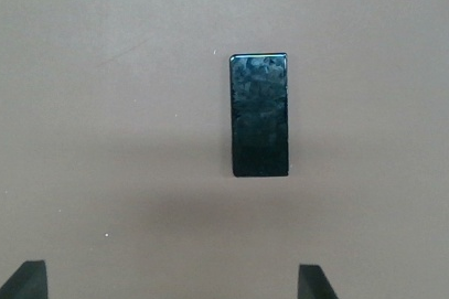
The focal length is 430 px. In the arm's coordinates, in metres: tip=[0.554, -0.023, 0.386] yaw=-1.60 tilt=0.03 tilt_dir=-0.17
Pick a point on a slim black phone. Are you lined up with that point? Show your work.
Slim black phone: pixel (261, 112)
Going straight down, the gripper lands at: (192, 138)
Gap right in the picture ~ 0.088 m
Gap up in the picture ~ 0.033 m
Picture right, in the arm's axes = (cos(yaw), sin(yaw)) = (cos(-1.60), sin(-1.60)) = (-0.029, -1.000)
Picture up, in the arm's axes = (-sin(yaw), cos(yaw)) = (1.000, -0.029)
Move = gap right * picture right + gap up * picture up = 0.088 * (-0.029, -1.000) + 0.033 * (1.000, -0.029) = (0.030, -0.089) m
Target = tip + move = (0.554, -0.023) + (0.030, -0.089) = (0.584, -0.112) m
Length of the move = sqrt(0.030**2 + (-0.089)**2) = 0.094 m
Lined up (within 0.02 m)? 0.094 >= 0.02, so no
